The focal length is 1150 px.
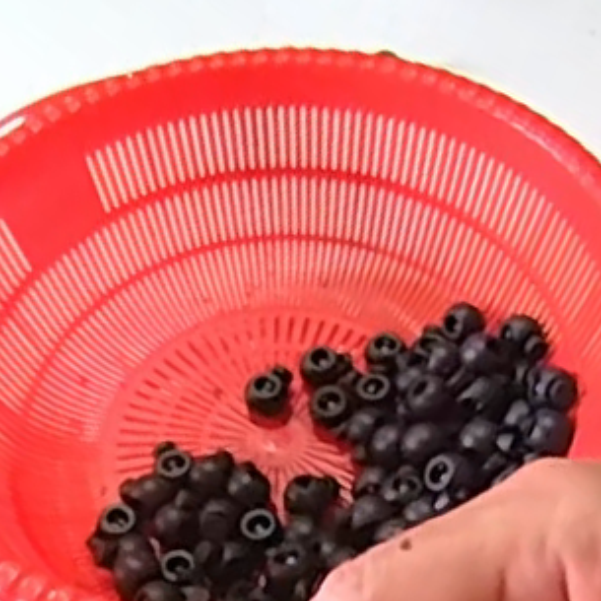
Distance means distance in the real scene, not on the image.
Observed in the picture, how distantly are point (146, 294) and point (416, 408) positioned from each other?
121 millimetres

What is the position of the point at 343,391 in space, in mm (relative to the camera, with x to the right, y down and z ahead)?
(15, 32, 402)

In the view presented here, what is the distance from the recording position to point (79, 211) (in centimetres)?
42.2

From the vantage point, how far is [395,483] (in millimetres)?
369

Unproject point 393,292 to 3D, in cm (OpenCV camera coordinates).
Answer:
(3.6, -0.3, 45.1)

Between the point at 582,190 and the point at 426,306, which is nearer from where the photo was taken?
the point at 582,190

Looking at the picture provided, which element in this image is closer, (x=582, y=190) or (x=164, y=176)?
(x=582, y=190)

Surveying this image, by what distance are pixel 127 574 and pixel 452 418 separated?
0.385 feet

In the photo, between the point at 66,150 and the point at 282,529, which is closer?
the point at 282,529

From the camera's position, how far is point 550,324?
39.2cm

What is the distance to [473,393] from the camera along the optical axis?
37.8cm

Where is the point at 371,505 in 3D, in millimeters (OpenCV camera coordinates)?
(22, 64, 357)

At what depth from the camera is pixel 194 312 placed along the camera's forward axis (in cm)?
44.9

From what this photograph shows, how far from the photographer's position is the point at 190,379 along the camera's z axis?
1.400 ft

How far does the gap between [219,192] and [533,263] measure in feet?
0.402

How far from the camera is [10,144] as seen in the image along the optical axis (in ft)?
1.296

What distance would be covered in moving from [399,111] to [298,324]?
0.089 meters

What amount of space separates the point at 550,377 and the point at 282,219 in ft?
0.430

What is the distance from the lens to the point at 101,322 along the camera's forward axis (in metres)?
0.436

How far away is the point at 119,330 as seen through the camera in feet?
1.436

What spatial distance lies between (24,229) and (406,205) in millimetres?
141
